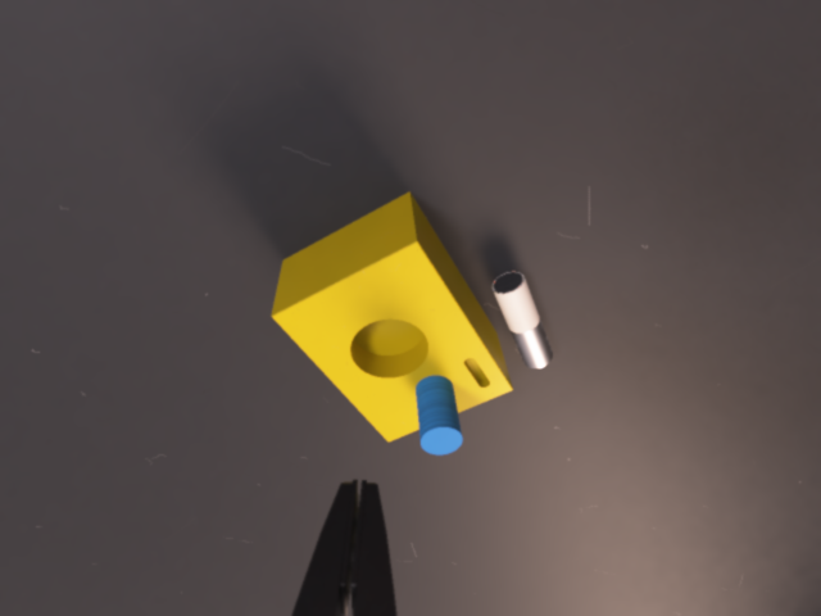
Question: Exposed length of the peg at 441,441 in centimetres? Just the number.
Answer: 4.0

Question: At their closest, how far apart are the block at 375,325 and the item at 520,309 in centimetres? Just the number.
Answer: 0.9

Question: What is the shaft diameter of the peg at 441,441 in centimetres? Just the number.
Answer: 2.3

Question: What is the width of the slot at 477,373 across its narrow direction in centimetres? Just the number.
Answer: 0.7

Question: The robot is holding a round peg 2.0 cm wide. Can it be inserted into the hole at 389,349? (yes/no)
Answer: yes

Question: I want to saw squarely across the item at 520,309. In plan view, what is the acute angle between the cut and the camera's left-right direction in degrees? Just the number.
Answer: 19

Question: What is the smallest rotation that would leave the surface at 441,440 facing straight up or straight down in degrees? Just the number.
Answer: 0

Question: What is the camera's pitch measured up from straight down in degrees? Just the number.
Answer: 37

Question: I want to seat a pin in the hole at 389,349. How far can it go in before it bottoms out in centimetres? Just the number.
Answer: 2.0

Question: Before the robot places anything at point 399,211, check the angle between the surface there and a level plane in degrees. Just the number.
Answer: 90

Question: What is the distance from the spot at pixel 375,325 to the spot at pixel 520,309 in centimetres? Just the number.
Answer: 9.1

